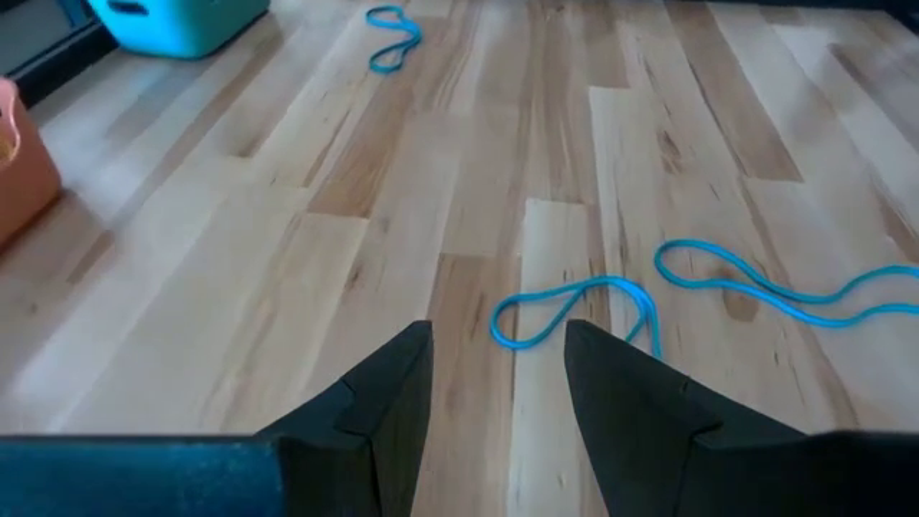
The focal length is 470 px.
To line up with the orange tub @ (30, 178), the gripper must shift left.
From the fingertips, the distance to the teal basket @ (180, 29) comes to 39.9 cm.
Ignoring sideways offset, the orange tub is ahead of the fingertips along the gripper's axis by 15.1 cm.
